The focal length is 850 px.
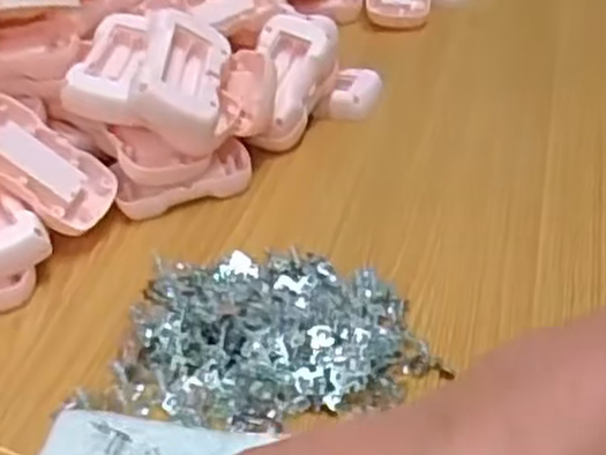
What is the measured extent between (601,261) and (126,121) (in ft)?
0.966

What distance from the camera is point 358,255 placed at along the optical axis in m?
0.495

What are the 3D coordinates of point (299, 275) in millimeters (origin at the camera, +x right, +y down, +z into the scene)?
(0, 27, 459)

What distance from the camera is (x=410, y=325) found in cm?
43.3

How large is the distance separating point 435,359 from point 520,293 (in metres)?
0.072

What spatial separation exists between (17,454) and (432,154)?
319 mm

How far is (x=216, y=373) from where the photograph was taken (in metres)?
0.415

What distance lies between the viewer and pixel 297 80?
601 millimetres

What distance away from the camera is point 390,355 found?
1.352 feet

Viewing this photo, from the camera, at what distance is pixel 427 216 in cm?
51.3

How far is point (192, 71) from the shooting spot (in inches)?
22.76

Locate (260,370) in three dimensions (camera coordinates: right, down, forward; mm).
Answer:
(-19, 69, 409)

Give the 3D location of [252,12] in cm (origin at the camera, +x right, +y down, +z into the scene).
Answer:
(-3.4, -15.4, 65.1)

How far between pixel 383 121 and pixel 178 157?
16.4 cm

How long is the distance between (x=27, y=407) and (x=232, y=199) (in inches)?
7.69

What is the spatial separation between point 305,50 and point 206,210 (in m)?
0.143

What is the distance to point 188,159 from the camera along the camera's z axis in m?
0.552

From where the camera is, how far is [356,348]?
41.5 cm
